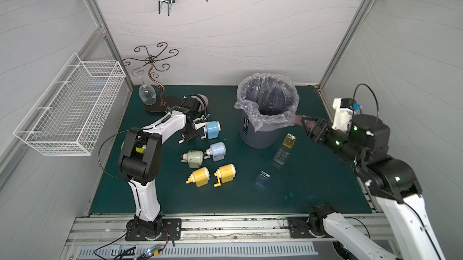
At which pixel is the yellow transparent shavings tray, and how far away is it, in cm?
(289, 140), 99.8 cm
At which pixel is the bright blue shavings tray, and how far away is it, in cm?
(263, 179), 87.8 cm
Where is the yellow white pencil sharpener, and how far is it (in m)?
(224, 174), 0.811 m
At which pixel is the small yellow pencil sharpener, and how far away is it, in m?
(200, 177), 0.804 m
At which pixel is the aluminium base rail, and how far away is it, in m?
(273, 226), 0.765 m
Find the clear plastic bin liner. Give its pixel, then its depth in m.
(270, 101), 0.976 m
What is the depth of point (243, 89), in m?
0.831
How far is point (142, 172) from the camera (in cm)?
50.3
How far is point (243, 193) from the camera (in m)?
0.846
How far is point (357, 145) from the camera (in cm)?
45.0
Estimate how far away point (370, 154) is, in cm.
43.0
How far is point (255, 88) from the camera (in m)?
0.903
